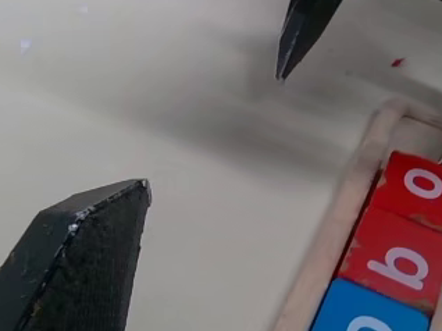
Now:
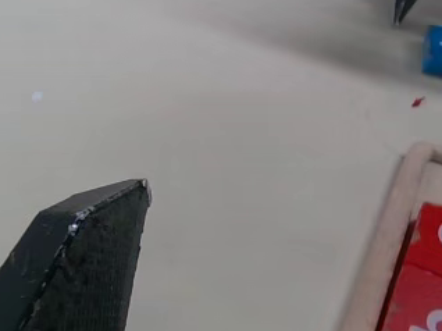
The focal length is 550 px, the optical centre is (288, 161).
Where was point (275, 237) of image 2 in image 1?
[247, 179]
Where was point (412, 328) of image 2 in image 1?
[370, 263]
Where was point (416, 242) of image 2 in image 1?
[382, 186]
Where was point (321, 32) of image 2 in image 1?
out of view
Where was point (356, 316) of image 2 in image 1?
[319, 252]
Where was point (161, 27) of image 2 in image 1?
out of view
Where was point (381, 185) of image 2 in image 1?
[354, 136]
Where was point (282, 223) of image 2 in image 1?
[255, 166]
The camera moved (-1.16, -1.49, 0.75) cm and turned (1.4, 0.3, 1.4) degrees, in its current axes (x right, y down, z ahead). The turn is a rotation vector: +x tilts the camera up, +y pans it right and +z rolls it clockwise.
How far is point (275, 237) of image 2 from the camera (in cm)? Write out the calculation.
Match in image 1: (247, 179)
Lens distortion: small
Without the rotation = (247, 179) rotated by (-1.4, -0.3, -1.4) degrees = (245, 194)
Disparity in y = 194 - 237 = -43 px
Pixels from centre = 194 - 161 = 33 px
Depth = (focal length × move down - pixels from centre × move ahead) / disparity = (550 × (-1.49) - 33 × 0.75) / (-43) = (-819.5 - 24.75) / (-43) = -844.25 / (-43) = 19.6 cm
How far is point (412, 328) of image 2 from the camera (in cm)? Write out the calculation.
Match in image 1: (370, 263)
Lens distortion: small
Without the rotation = (370, 263) rotated by (-1.4, -0.3, -1.4) degrees = (370, 275)
Disparity in y = 275 - 328 = -53 px
Pixels from centre = 275 - 161 = 114 px
Depth = (focal length × move down - pixels from centre × move ahead) / disparity = (550 × (-1.49) - 114 × 0.75) / (-53) = (-819.5 - 85.5) / (-53) = -905 / (-53) = 17.1 cm
